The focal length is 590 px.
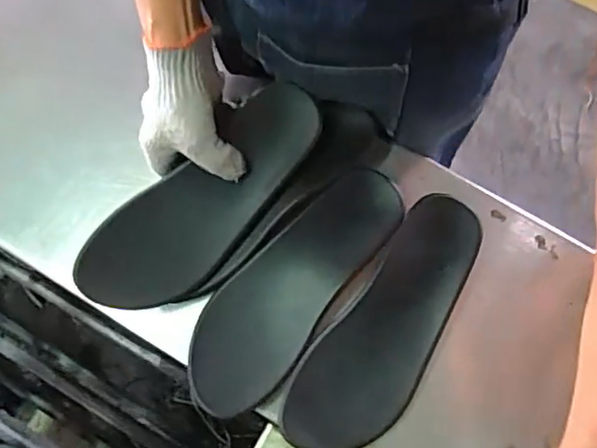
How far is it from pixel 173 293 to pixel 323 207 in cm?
15.9

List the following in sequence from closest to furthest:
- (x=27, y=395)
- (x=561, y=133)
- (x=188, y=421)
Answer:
(x=27, y=395)
(x=188, y=421)
(x=561, y=133)

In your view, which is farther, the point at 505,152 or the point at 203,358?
the point at 505,152

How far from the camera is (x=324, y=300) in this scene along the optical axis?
541mm

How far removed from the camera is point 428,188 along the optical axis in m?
0.596

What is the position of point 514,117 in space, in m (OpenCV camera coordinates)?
(0.516, -0.255, 1.407)

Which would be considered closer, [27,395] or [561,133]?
[27,395]

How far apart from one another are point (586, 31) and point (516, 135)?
305 millimetres

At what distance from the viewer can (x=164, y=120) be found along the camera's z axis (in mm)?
488

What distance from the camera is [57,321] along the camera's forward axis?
1266 mm

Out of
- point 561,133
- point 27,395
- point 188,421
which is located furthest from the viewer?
point 561,133

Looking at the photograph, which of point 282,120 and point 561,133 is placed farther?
point 561,133

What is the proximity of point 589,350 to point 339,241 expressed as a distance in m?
0.232

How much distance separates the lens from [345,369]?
0.523 m

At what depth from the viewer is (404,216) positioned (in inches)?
21.75

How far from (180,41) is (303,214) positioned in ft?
0.620

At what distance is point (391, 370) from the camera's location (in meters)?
0.520

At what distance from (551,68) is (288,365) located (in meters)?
1.185

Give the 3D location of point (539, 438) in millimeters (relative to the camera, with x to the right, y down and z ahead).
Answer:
(293, 260, 712)

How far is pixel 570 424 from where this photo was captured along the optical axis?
15.85 inches

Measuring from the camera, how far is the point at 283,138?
541mm

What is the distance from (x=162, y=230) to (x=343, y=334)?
19.0cm

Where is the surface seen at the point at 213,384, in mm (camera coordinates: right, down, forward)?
(-76, 143, 522)
